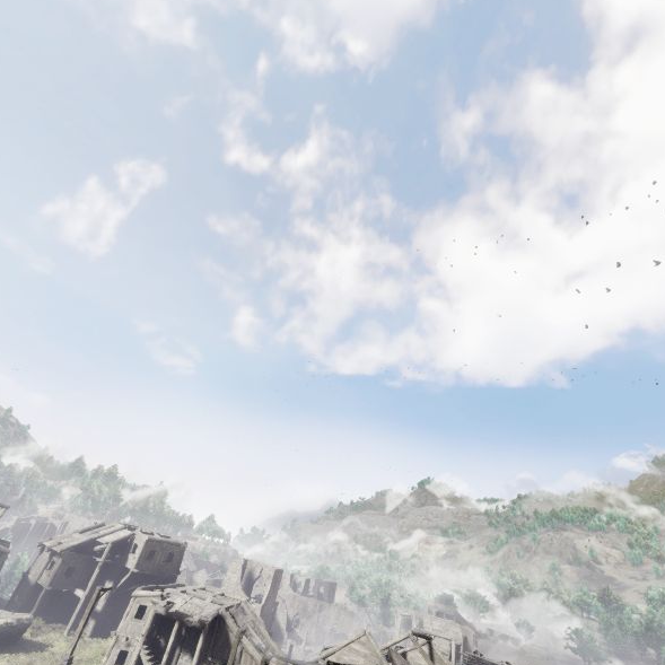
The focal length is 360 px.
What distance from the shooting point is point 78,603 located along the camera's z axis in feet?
122

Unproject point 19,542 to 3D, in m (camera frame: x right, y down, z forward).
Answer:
(-66.28, 45.06, 76.54)

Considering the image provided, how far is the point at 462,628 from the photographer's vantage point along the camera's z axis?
57.4 m

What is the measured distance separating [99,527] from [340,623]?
58.4m

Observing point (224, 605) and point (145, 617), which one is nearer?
point (145, 617)

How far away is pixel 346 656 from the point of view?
30616 millimetres

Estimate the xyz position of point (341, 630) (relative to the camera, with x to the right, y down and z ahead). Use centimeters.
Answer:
(191, 6212, 7378)

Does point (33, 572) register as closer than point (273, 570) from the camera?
Yes

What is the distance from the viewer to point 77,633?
22.6 m

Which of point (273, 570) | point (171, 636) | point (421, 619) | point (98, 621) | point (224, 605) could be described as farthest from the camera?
point (421, 619)

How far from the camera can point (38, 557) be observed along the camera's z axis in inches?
1468

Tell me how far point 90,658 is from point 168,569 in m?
9.42

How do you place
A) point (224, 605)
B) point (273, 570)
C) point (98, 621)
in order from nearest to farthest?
point (224, 605), point (98, 621), point (273, 570)

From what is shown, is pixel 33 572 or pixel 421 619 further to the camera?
pixel 421 619

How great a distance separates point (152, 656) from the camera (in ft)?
89.9

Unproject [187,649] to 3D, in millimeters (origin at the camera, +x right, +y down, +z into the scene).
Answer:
(-11532, 25550, 28604)

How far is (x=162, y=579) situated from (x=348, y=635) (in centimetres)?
5481

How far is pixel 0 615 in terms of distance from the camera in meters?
27.6

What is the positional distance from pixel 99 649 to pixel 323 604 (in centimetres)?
5848

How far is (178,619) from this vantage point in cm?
2798

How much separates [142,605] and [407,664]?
31.7m

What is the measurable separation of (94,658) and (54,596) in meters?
12.8

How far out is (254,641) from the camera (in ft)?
98.1
